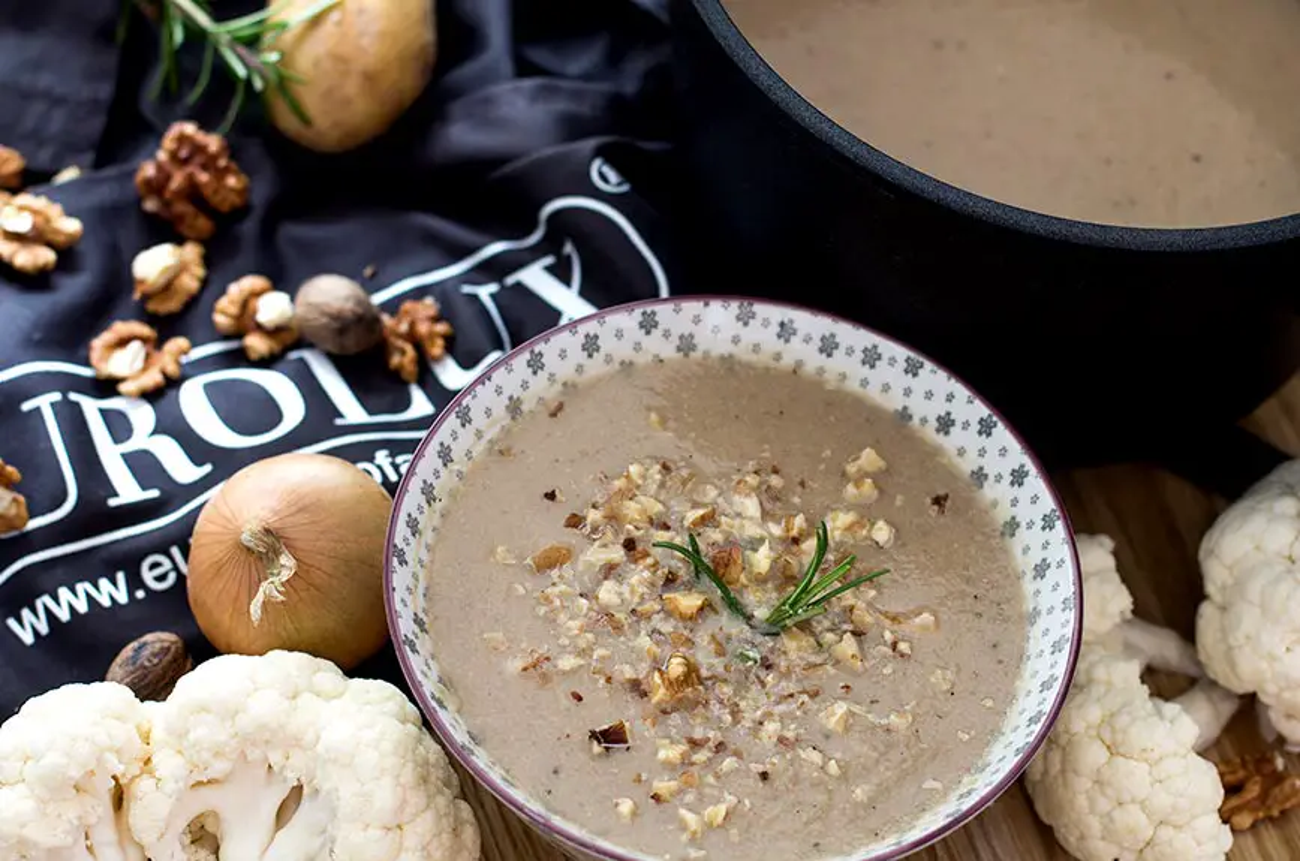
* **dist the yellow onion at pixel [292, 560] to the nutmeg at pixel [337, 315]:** 9.3 cm
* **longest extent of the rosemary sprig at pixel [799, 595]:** 5.8 cm
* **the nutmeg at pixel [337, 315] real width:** 2.1 cm
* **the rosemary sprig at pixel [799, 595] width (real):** 2.8 cm
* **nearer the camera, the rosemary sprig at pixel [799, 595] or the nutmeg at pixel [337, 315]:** The rosemary sprig
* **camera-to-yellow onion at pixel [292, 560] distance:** 62.0 cm
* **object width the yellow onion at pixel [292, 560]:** 5.6 cm
